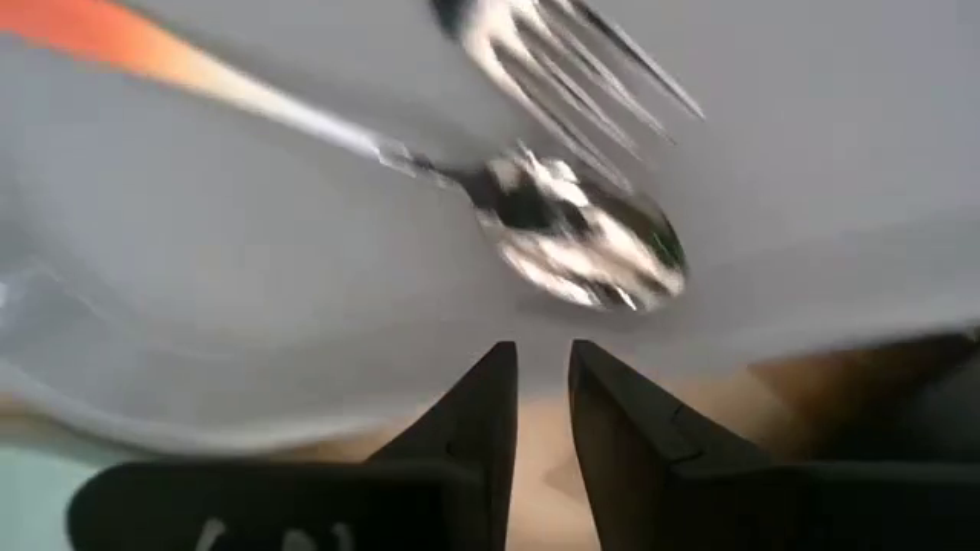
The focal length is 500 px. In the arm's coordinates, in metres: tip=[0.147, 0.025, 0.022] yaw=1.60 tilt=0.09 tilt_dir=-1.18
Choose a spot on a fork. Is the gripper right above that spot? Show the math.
Fork: at (559, 54)
Going straight down, the gripper lands at: (543, 298)
Gap right in the picture ≈ 0.002 m
Gap up in the picture ≈ 0.063 m
Picture right, in the arm's axes = (cos(yaw), sin(yaw)) = (cos(1.60), sin(1.60)) = (-0.029, 1.000)
Picture up, in the arm's axes = (-sin(yaw), cos(yaw)) = (-1.000, -0.029)
Move = gap right · picture right + gap up · picture up = 0.002 · (-0.029, 1.000) + 0.063 · (-1.000, -0.029) = (-0.063, 0.000) m
New position = tip + move = (0.147, 0.025) + (-0.063, 0.000) = (0.084, 0.025) m
Distance to move = √((-0.063)² + 0.000²) = 0.063 m
Lined up (within 0.02 m)? 0.063 ≥ 0.02, so no
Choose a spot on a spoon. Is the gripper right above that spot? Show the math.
Spoon: at (590, 247)
Going straight down, the gripper lands at: (543, 298)
Gap right in the picture ≈ 0.012 m
Gap up in the picture ≈ 0.018 m
Picture right, in the arm's axes = (cos(yaw), sin(yaw)) = (cos(1.60), sin(1.60)) = (-0.029, 1.000)
Picture up, in the arm's axes = (-sin(yaw), cos(yaw)) = (-1.000, -0.029)
Move = gap right · picture right + gap up · picture up = 0.012 · (-0.029, 1.000) + 0.018 · (-1.000, -0.029) = (-0.018, 0.011) m
New position = tip + move = (0.147, 0.025) + (-0.018, 0.011) = (0.129, 0.036) m
Distance to move = √((-0.018)² + 0.011²) = 0.021 m
Lined up (within 0.02 m)? 0.021 ≥ 0.02, so no
